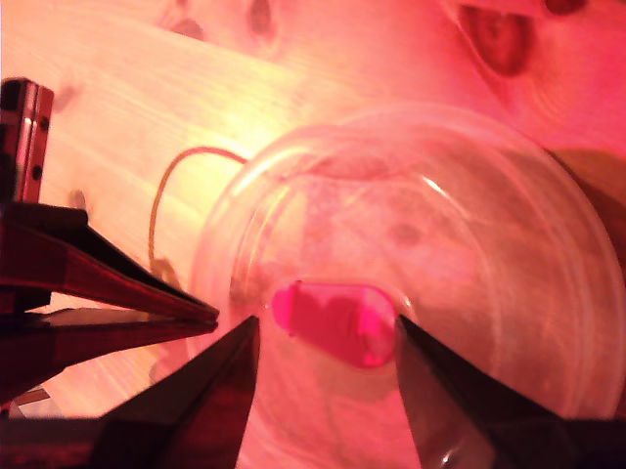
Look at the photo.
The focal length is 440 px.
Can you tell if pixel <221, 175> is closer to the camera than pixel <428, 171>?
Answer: nope
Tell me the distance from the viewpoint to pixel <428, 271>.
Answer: 19.8 cm
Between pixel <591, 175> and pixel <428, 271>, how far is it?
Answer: 7.2 cm
